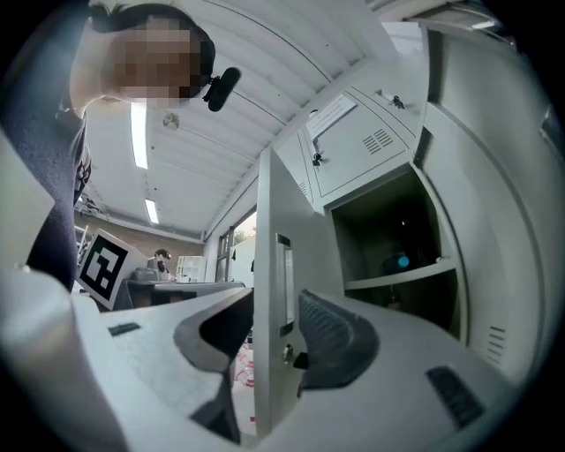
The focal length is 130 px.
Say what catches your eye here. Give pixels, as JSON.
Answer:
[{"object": "open locker door", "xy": [267, 204]}]

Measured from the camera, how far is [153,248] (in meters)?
3.261

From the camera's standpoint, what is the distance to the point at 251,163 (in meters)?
1.982

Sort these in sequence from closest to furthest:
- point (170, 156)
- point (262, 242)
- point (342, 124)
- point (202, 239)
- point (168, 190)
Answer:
point (262, 242)
point (342, 124)
point (170, 156)
point (168, 190)
point (202, 239)

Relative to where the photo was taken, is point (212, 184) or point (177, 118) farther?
point (212, 184)

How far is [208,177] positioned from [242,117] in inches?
48.65

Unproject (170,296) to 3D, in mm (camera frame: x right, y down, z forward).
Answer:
(-104, 71, 103)

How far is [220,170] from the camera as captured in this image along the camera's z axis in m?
2.066

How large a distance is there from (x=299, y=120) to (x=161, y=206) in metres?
3.607

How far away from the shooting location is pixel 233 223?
3.241 m

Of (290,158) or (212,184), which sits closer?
(290,158)

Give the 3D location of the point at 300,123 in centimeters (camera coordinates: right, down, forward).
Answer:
(26.8, -111.0, 123.7)

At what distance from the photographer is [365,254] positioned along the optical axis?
20.24 inches

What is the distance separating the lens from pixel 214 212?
3.210 metres

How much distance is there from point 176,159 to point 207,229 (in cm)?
268.6

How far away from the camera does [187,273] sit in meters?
3.374

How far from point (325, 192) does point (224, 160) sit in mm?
1998

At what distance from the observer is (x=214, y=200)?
2807mm
